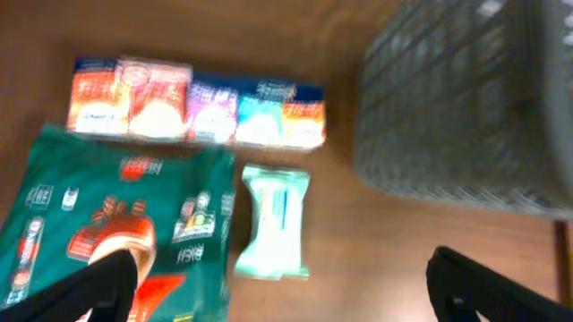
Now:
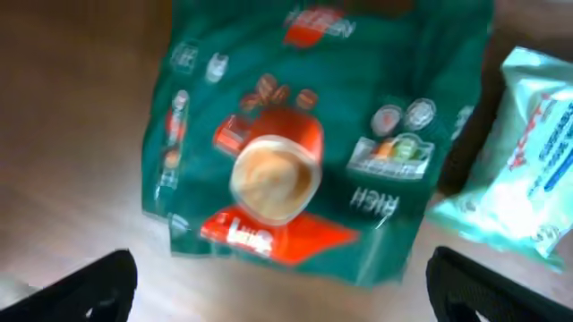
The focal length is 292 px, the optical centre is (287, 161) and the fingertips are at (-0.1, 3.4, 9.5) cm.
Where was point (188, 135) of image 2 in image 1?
[41, 253]
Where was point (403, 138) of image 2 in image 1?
[196, 215]
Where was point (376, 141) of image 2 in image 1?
[185, 222]
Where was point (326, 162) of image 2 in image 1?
[158, 241]
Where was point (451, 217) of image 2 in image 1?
[245, 265]
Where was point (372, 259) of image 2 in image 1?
[198, 289]
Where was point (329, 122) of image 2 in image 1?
[155, 217]
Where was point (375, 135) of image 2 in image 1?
[184, 219]
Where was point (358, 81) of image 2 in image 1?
[169, 192]
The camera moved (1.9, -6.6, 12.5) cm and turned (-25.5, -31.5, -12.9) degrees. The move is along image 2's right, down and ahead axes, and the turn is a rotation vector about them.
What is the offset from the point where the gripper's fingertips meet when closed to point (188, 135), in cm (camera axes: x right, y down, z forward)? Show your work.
In image 1: (41, 253)
Lens distortion: small
Corrected for the turn = (41, 253) rotated by (25.5, 31.5, 12.9) degrees = (246, 84)
Disparity in x = 246 - 188 = 58 px
Pixels from centre = 246 - 287 = -41 px
Depth = (focal length * move right - pixels from centre * move ahead) / disparity = (292 * 1.9 - (-41) * 12.5) / 58 = (554.8 - (-512.5)) / 58 = 1067.3 / 58 = 18.4 cm
Right of the camera = (x - centre x) * depth / focal length = (188 - 287) * 18.4 / 292 = -6.2 cm
Down from the camera = (y - centre y) * depth / focal length = (135 - 161) * 18.4 / 292 = -1.6 cm
From the fingertips = (right, down, depth) - fingertips = (-6.2, -1.6, 18.4) - (-0.1, 3.4, 9.5) = (-6.1, -5.0, 8.9) cm
Between the fingers? no
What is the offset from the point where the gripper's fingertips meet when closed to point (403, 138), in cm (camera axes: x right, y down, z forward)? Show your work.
In image 1: (196, 215)
Lens distortion: small
Corrected for the turn = (196, 215) rotated by (25.5, 31.5, 12.9) degrees = (368, 77)
Disparity in y = 77 - 138 = -61 px
Pixels from centre = 77 - 161 = -84 px
Depth = (focal length * move down - pixels from centre * move ahead) / disparity = (292 * (-6.6) - (-84) * 12.5) / (-61) = (-1927.2 - (-1050)) / (-61) = -877.2 / (-61) = 14.4 cm
Right of the camera = (x - centre x) * depth / focal length = (403 - 287) * 14.4 / 292 = 5.7 cm
Down from the camera = (y - centre y) * depth / focal length = (138 - 161) * 14.4 / 292 = -1.1 cm
From the fingertips = (right, down, depth) - fingertips = (5.7, -1.1, 14.4) - (-0.1, 3.4, 9.5) = (5.8, -4.5, 4.9) cm
Between the fingers? no
